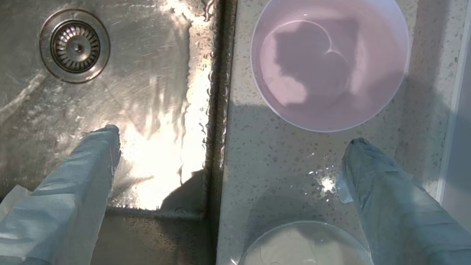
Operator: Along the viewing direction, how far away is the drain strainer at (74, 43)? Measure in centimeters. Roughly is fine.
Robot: Close to 51 cm.
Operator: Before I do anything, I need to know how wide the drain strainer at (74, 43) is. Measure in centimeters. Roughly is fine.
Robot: Something like 12 cm.
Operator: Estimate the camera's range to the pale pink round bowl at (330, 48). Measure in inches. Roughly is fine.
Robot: Depth: 11 in.
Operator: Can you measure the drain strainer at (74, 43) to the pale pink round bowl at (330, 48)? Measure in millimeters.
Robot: Just about 409 mm.
